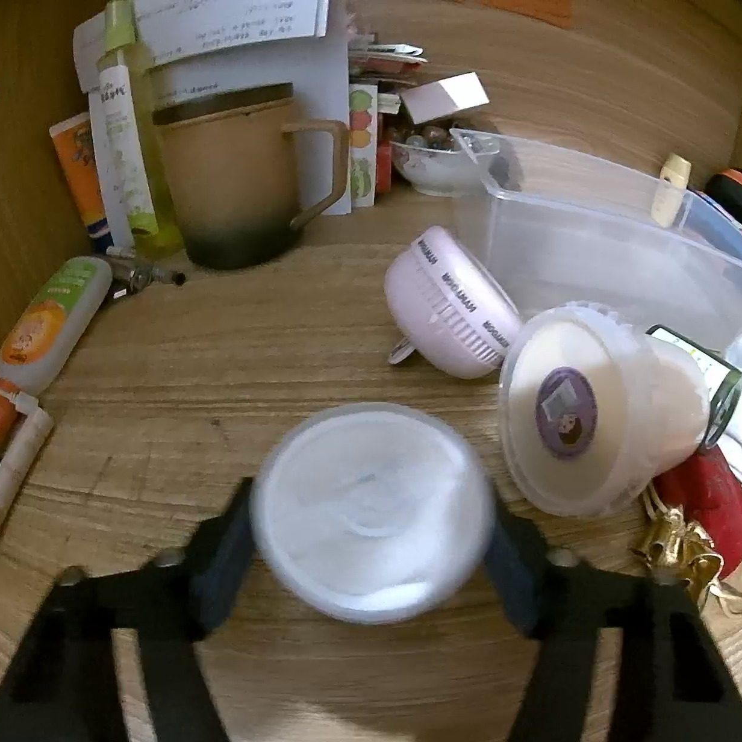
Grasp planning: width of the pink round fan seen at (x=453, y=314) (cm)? 5.3 cm
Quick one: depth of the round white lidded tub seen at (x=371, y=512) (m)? 0.091 m
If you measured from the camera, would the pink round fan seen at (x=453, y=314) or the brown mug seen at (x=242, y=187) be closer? the pink round fan
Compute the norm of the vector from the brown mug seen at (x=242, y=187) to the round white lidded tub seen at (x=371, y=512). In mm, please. 181 mm
